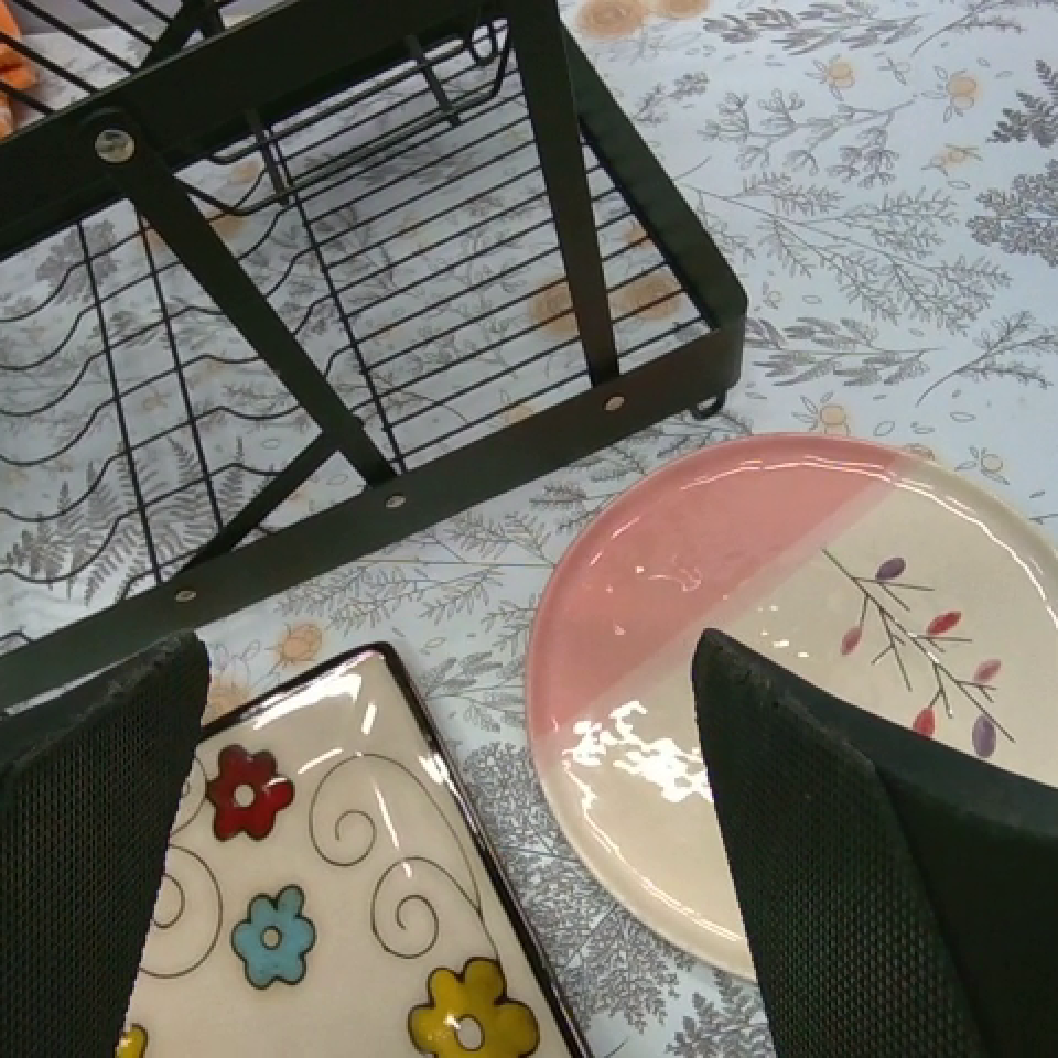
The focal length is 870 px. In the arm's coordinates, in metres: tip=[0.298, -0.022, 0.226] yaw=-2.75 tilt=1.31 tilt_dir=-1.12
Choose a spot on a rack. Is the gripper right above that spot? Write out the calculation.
Rack: at (80, 413)
Spot straight below the gripper: (580, 804)
Offset right in the image ≈ -0.266 m
Offset up in the image ≈ 0.219 m
Image right, in the arm's axes = (cos(yaw), sin(yaw)) = (cos(-2.75), sin(-2.75)) = (-0.924, -0.382)
Image up, in the arm's axes = (-sin(yaw), cos(yaw)) = (0.382, -0.924)
Move = offset right * image right + offset up * image up = -0.266 * (-0.924, -0.382) + 0.219 * (0.382, -0.924) = (0.329, -0.101) m
Target = tip + move = (0.298, -0.022) + (0.329, -0.101) = (0.627, -0.123) m
Length of the move = sqrt(0.329^2 + (-0.101)^2) = 0.344 m
Lined up (within 0.02 m)? 0.344 >= 0.02, so no
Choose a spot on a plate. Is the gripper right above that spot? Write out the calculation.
Plate: at (854, 560)
Spot straight below the gripper: (580, 804)
Offset right in the image ≈ 0.113 m
Offset up in the image ≈ 0.088 m
Image right, in the arm's axes = (cos(yaw), sin(yaw)) = (cos(-2.75), sin(-2.75)) = (-0.924, -0.382)
Image up, in the arm's axes = (-sin(yaw), cos(yaw)) = (0.382, -0.924)
Move = offset right * image right + offset up * image up = 0.113 * (-0.924, -0.382) + 0.088 * (0.382, -0.924) = (-0.071, -0.124) m
Target = tip + move = (0.298, -0.022) + (-0.071, -0.124) = (0.227, -0.146) m
Length of the move = sqrt((-0.071)^2 + (-0.124)^2) = 0.143 m
Lined up (within 0.02 m)? 0.143 >= 0.02, so no
